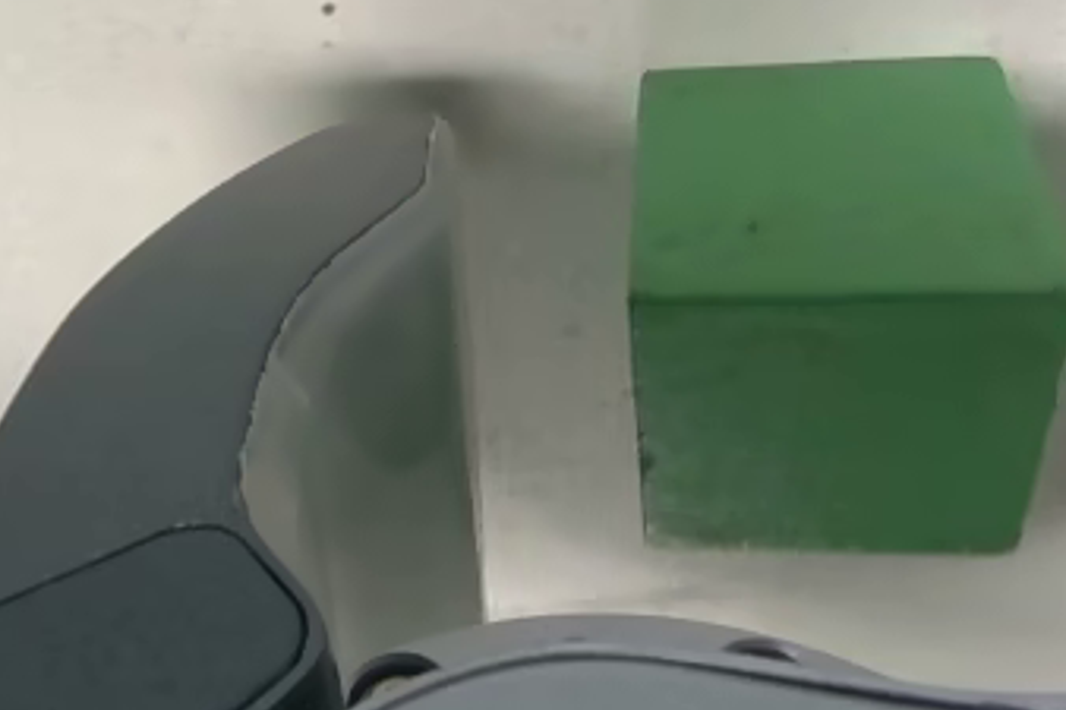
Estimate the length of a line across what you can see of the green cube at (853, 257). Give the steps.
True size ≈ 5.3 cm
Edge pixels: (853, 64), (853, 547)
Apparent size = 547 − 64 = 483 px
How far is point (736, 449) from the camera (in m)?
0.126
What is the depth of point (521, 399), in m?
0.185
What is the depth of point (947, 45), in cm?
13.8
